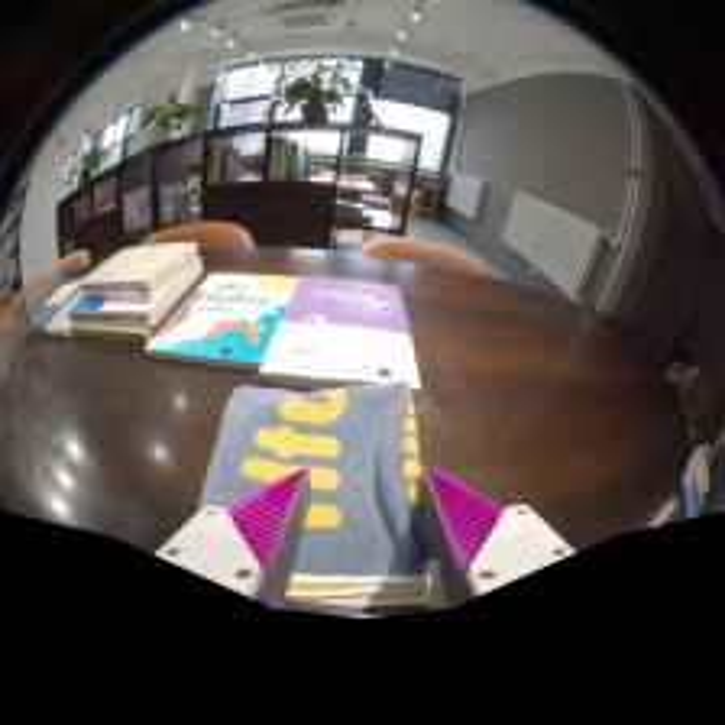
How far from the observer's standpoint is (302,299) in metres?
0.43

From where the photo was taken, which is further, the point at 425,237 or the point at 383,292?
the point at 425,237

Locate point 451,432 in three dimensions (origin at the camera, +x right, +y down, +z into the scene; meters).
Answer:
(0.098, 0.078, 0.299)

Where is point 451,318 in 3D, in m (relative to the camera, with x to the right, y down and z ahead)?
(0.159, -0.077, 0.491)

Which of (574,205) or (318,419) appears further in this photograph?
(574,205)

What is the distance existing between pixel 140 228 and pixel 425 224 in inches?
180.22

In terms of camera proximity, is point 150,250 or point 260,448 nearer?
point 260,448

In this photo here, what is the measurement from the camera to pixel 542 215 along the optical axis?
210.8 centimetres

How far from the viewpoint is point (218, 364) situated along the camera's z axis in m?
0.32

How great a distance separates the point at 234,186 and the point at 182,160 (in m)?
0.75

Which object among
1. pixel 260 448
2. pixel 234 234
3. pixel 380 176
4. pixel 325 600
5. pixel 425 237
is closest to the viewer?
pixel 325 600

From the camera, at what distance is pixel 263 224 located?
1.29 meters

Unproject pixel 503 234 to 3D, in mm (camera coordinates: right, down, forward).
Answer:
(1804, -1634, 3057)

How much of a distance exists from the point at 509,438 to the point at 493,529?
25.1cm

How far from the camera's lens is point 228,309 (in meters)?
0.39

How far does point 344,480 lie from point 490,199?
14.141ft

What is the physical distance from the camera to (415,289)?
1.827 ft

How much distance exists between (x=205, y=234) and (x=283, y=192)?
0.71 m

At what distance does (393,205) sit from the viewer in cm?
154.5

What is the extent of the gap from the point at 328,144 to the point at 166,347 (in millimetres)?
5510

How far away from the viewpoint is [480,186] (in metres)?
3.36

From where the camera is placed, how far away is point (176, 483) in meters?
0.20

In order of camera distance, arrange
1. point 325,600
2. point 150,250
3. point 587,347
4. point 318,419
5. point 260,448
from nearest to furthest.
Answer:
point 325,600
point 260,448
point 318,419
point 150,250
point 587,347
